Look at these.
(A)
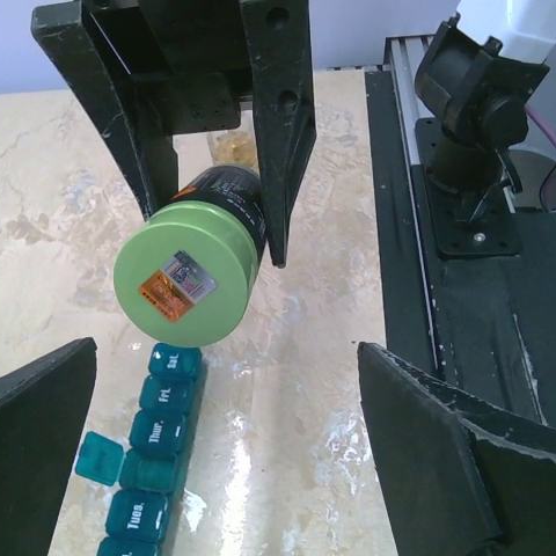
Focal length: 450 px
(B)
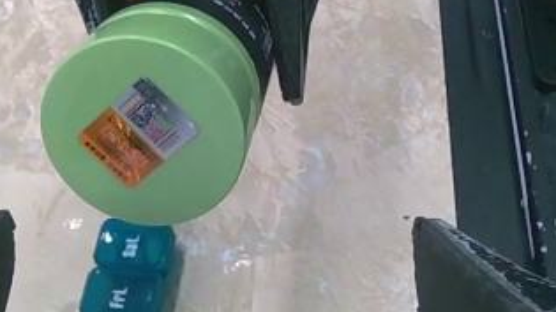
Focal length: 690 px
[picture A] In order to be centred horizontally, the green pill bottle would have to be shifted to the right.
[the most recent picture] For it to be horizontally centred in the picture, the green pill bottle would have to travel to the right.
